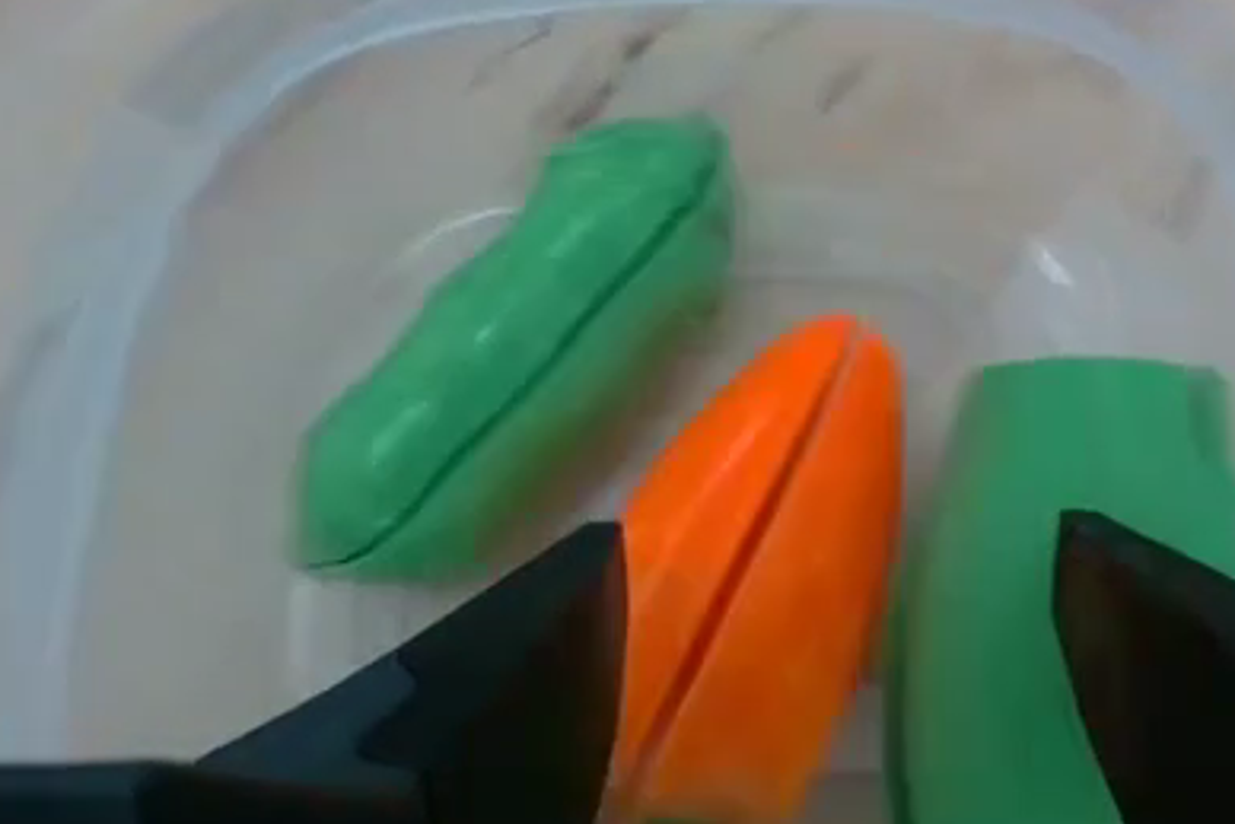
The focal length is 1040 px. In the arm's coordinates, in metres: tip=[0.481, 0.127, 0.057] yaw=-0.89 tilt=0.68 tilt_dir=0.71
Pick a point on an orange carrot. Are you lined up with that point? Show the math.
Orange carrot: pixel (778, 548)
Spot straight below the gripper: (828, 581)
Gap right in the image ≈ -0.006 m
Gap up in the image ≈ 0.004 m
Image right, in the arm's axes = (cos(yaw), sin(yaw)) = (cos(-0.89), sin(-0.89)) = (0.629, -0.777)
Image up, in the arm's axes = (-sin(yaw), cos(yaw)) = (0.777, 0.629)
Move = gap right × image right + gap up × image up = -0.006 × (0.629, -0.777) + 0.004 × (0.777, 0.629) = (-0.001, 0.007) m
New position = tip + move = (0.481, 0.127) + (-0.001, 0.007) = (0.480, 0.134) m
Length of the move = √((-0.001)² + 0.007²) = 0.007 m
Lined up (within 0.02 m)? 0.007 < 0.02, so yes
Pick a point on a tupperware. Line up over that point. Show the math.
Tupperware: pixel (1207, 87)
Spot straight below the gripper: (828, 581)
Gap right in the image ≈ 0.072 m
Gap up in the image ≈ 0.092 m
Image right, in the arm's axes = (cos(yaw), sin(yaw)) = (cos(-0.89), sin(-0.89)) = (0.629, -0.777)
Image up, in the arm's axes = (-sin(yaw), cos(yaw)) = (0.777, 0.629)
Move = gap right × image right + gap up × image up = 0.072 × (0.629, -0.777) + 0.092 × (0.777, 0.629) = (0.117, 0.002) m
New position = tip + move = (0.481, 0.127) + (0.117, 0.002) = (0.598, 0.129) m
Length of the move = √(0.117² + 0.002²) = 0.117 m
Lined up to begin with (within 0.02 m)? 0.117 ≥ 0.02, so no
